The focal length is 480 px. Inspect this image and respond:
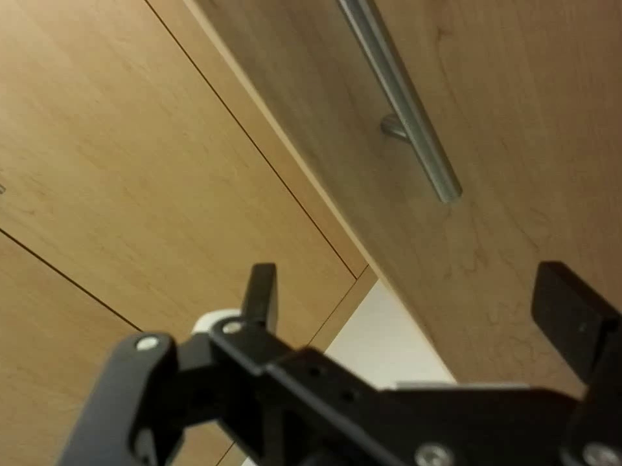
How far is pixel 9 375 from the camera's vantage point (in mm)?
762

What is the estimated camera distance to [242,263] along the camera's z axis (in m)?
0.97

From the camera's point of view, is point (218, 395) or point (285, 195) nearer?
point (218, 395)

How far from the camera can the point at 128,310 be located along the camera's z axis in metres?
0.85

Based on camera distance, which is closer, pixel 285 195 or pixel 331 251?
pixel 285 195

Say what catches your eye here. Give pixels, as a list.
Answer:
- bar handle (401, 97)

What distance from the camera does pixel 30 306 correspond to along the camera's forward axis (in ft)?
2.48

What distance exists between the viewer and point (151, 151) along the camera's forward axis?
805 mm

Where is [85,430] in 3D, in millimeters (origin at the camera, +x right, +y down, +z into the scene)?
(-39, 34, 83)

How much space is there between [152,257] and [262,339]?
2.595 feet

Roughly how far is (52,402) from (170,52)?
2.032ft

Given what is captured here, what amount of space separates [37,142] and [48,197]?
0.08 meters

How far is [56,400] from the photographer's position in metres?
0.81

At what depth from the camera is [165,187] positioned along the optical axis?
0.84m

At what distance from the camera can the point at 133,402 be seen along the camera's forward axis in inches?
3.50

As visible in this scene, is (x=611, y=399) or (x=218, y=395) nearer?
(x=611, y=399)

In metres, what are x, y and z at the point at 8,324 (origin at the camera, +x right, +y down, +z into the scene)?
(-0.466, 0.142, 0.744)

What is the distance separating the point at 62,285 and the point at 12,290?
0.223ft
